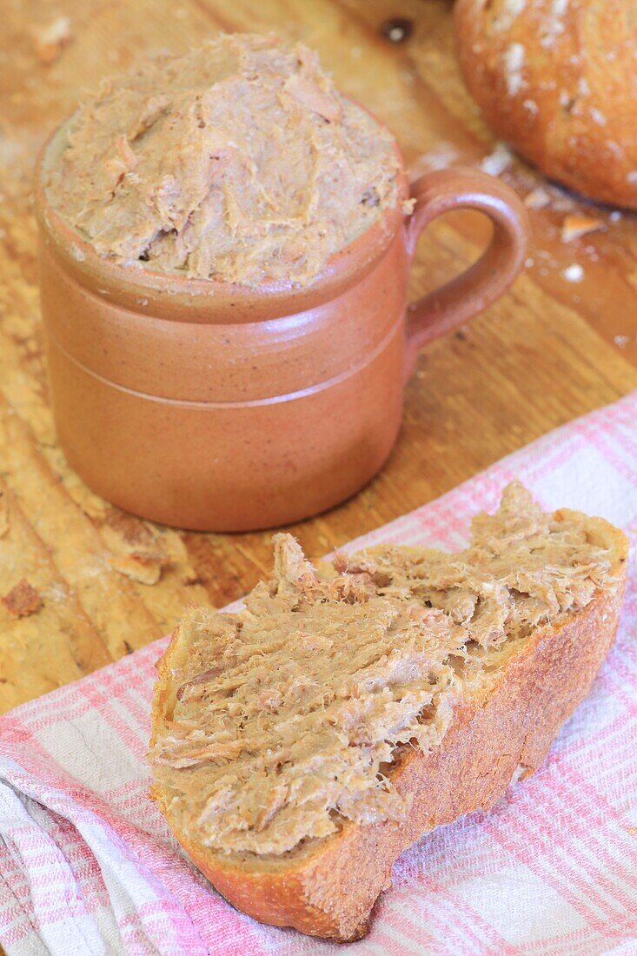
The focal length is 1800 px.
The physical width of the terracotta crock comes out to 11.4 cm.
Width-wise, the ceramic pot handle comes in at 3.2 cm.
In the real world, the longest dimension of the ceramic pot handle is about 5.8 cm.
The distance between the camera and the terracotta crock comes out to 43.8 cm.
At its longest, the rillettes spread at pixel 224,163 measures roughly 8.3 cm.
